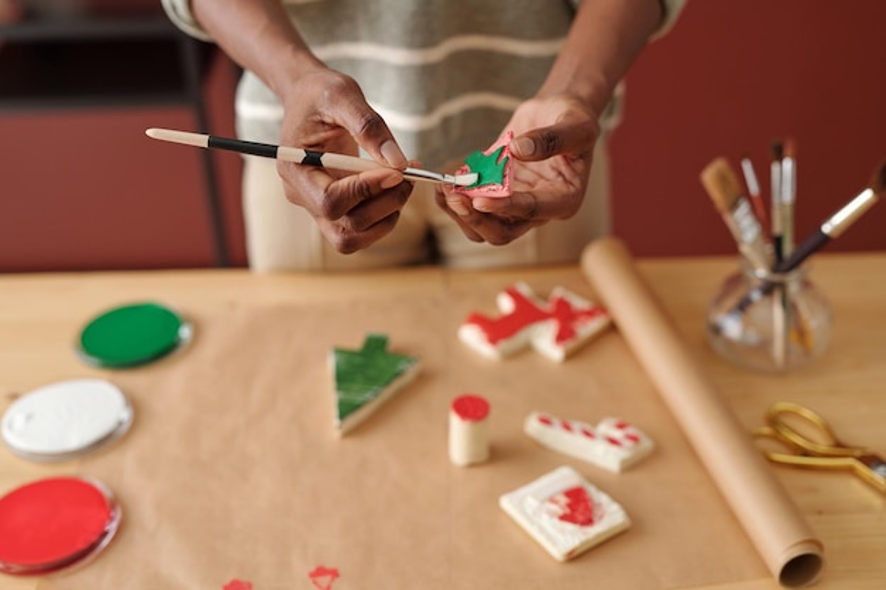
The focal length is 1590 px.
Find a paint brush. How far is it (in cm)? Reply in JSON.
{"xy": [303, 156], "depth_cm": 84.7}
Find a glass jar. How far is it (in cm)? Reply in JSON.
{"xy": [769, 320], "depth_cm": 103.9}
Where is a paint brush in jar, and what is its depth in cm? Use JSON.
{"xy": [736, 212], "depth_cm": 102.2}
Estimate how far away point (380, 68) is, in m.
1.055
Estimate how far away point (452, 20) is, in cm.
105.7
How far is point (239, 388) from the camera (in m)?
1.025
